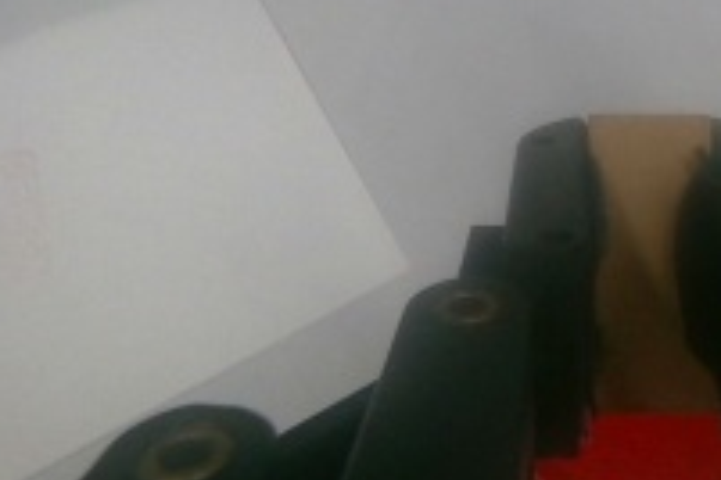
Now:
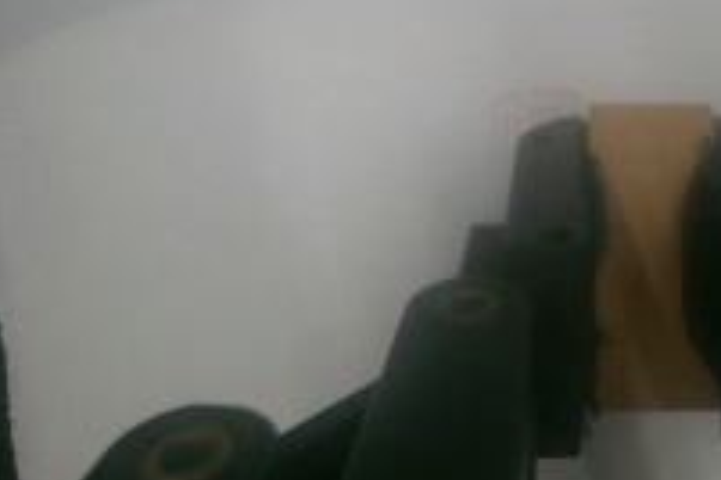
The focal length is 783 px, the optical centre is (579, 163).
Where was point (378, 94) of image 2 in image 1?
out of view
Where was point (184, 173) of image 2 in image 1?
out of view
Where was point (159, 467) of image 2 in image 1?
on the gripper
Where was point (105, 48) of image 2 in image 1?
out of view
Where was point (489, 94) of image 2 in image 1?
out of view
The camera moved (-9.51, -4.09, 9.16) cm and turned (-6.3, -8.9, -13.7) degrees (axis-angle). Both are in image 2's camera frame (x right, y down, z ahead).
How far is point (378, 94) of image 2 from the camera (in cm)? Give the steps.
In image 1: out of view, so can't triangulate
Estimated depth ~ 11.4 cm
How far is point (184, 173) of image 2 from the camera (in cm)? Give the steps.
In image 1: out of view, so can't triangulate
Estimated depth ~ 11.0 cm
